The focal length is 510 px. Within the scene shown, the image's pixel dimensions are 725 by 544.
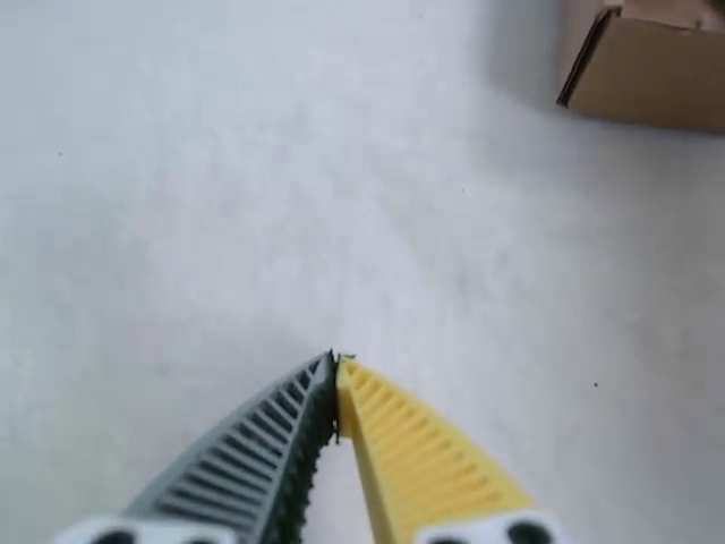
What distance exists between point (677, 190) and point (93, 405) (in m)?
0.203

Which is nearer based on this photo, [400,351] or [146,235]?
[400,351]

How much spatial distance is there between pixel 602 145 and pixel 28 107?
223 mm

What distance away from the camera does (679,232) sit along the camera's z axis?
0.541ft

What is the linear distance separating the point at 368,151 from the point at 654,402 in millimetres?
122

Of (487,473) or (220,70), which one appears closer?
(487,473)

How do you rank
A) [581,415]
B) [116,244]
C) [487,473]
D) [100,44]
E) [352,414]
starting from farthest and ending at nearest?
1. [100,44]
2. [116,244]
3. [581,415]
4. [352,414]
5. [487,473]

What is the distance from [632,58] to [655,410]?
105mm

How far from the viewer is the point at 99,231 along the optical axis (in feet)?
0.610

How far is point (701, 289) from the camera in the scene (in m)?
0.158

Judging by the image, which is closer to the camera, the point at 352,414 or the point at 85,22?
the point at 352,414

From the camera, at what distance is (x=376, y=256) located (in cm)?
17.2

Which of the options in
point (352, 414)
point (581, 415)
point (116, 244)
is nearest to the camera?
point (352, 414)

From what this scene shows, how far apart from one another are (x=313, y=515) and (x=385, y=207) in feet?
0.327

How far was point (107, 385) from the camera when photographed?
166 millimetres

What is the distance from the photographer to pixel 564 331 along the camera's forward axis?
0.158 m

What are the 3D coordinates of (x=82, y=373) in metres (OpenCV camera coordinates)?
(-0.091, 0.032, 0.168)

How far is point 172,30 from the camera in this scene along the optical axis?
21.6 cm

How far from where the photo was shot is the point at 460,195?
6.97 inches

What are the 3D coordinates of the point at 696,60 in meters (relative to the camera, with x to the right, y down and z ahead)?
(0.099, -0.064, 0.151)

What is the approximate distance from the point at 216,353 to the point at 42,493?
0.066 m

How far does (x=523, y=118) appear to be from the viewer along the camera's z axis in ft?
0.607

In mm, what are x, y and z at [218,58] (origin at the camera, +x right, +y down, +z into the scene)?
(-58, -88, 209)
